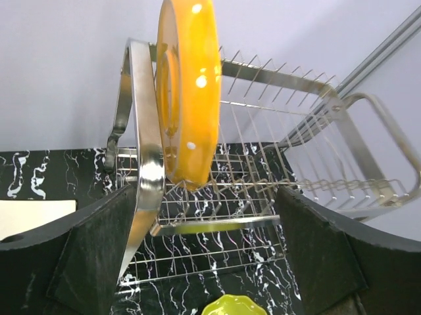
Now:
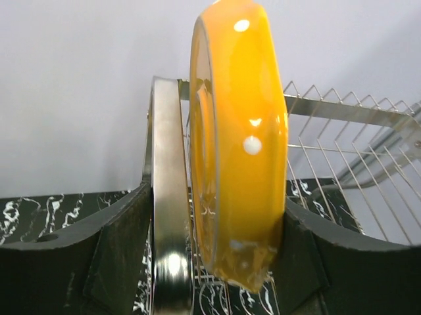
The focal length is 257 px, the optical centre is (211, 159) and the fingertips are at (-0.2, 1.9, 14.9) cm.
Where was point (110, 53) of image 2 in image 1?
[82, 17]
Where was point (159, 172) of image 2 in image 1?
[139, 106]
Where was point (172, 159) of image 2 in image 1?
[147, 98]
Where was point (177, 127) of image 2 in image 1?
[150, 77]
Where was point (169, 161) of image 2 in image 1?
[145, 99]
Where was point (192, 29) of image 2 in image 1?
[161, 5]
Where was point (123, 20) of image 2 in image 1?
out of view
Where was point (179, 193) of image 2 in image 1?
[154, 120]
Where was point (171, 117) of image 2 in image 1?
[145, 70]
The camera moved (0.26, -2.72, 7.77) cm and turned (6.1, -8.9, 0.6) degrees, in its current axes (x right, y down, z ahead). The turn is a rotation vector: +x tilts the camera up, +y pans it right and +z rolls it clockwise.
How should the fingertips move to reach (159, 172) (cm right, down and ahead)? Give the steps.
In image 1: (139, 106)
Lens distortion: small
Without the rotation = (139, 106) rotated by (-6.1, 8.9, -0.6) degrees = (181, 136)
Shift in y = 136 - 172 = -36 px
Pixels from centre = 136 - 159 = -23 px
Depth = (focal length * move down - pixels from centre * move ahead) / shift = (257 * (-2.72) - (-23) * 7.77) / (-36) = (-699.04 - (-178.71)) / (-36) = -520.33 / (-36) = 14.5 cm
Right of the camera = (x - centre x) * depth / focal length = (159 - 211) * 14.5 / 257 = -2.9 cm
Down from the camera = (y - centre y) * depth / focal length = (172 - 159) * 14.5 / 257 = 0.7 cm
Offset = (right, down, depth) - fingertips = (-2.9, 0.7, 14.5) - (-0.2, 1.9, 14.9) = (-2.7, -1.2, -0.4) cm
Is that point where the fingertips would close? maybe
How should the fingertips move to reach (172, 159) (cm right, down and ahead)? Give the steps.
In image 1: (147, 98)
Lens distortion: small
Without the rotation = (147, 98) rotated by (-6.1, 8.9, -0.6) degrees = (189, 128)
Shift in y = 128 - 159 = -31 px
Pixels from centre = 128 - 159 = -31 px
Depth = (focal length * move down - pixels from centre * move ahead) / shift = (257 * (-2.72) - (-31) * 7.77) / (-31) = (-699.04 - (-240.87)) / (-31) = -458.17 / (-31) = 14.8 cm
Right of the camera = (x - centre x) * depth / focal length = (172 - 211) * 14.8 / 257 = -2.2 cm
Down from the camera = (y - centre y) * depth / focal length = (159 - 159) * 14.8 / 257 = 0.0 cm
Offset = (right, down, depth) - fingertips = (-2.2, 0.0, 14.8) - (-0.2, 1.9, 14.9) = (-2.0, -1.9, -0.1) cm
Is that point where the fingertips would close? maybe
